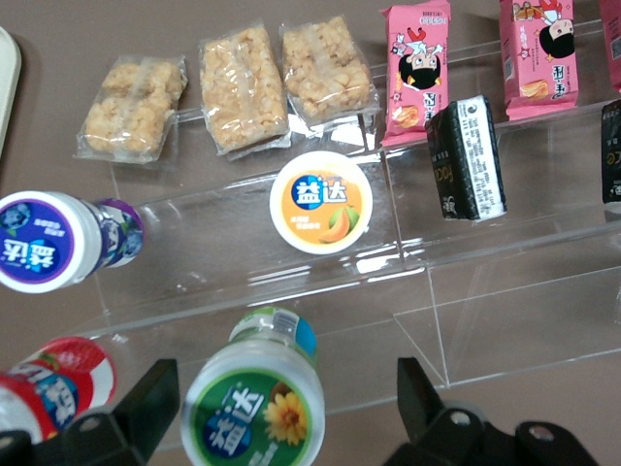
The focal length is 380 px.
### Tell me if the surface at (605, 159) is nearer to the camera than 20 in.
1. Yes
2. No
1

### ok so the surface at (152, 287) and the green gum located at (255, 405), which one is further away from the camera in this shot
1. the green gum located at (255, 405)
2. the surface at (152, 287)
2

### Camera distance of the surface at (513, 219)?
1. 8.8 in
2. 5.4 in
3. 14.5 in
3

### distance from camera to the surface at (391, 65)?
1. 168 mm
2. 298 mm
2

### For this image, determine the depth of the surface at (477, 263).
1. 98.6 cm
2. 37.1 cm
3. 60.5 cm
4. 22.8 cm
2

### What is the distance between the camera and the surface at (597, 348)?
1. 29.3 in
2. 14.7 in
2

